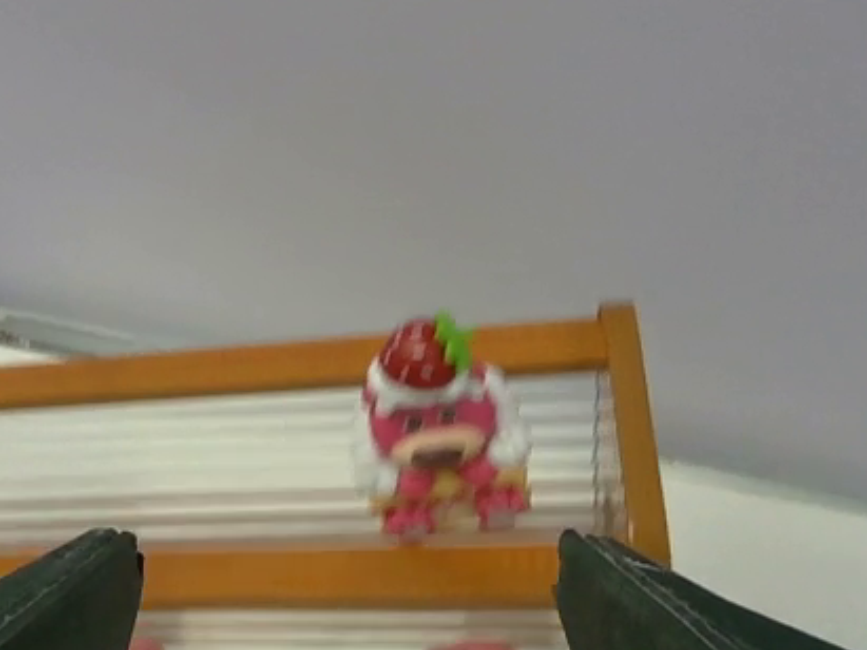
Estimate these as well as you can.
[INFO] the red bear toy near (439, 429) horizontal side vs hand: Right
